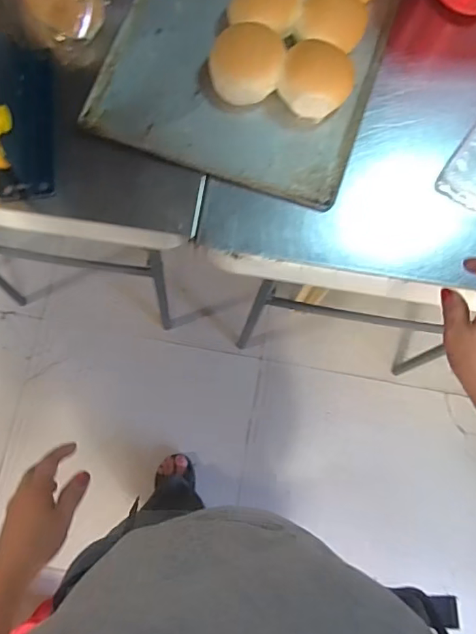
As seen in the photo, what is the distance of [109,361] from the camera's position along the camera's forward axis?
3.941 feet

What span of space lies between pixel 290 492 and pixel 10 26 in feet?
3.454

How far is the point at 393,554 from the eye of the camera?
3.595 feet

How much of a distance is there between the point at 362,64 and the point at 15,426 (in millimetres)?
1057

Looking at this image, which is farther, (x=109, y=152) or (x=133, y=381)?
(x=133, y=381)

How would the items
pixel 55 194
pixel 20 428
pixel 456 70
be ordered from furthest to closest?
pixel 20 428
pixel 456 70
pixel 55 194

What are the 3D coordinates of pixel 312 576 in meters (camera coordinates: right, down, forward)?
(0.039, 0.140, 0.262)

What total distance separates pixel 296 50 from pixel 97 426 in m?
0.930

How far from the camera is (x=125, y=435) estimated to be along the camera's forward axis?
1184mm

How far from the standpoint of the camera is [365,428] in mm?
1189

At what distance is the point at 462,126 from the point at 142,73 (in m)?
0.396

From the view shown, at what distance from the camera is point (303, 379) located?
1.231 m

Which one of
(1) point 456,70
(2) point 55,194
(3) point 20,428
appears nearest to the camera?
(2) point 55,194

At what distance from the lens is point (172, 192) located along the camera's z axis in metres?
0.584

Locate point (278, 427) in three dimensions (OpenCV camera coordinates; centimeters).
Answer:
(9.5, 27.6, 120.9)

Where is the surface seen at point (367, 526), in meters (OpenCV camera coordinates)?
(0.289, 0.481, 1.128)

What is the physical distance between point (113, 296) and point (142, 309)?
0.081 meters

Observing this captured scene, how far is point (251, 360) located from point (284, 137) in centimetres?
70.3

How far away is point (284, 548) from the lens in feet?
0.981

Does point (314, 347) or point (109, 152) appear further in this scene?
point (314, 347)

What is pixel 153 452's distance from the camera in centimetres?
118.0

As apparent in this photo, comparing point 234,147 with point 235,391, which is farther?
point 235,391

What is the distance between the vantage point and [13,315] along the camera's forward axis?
1232 millimetres
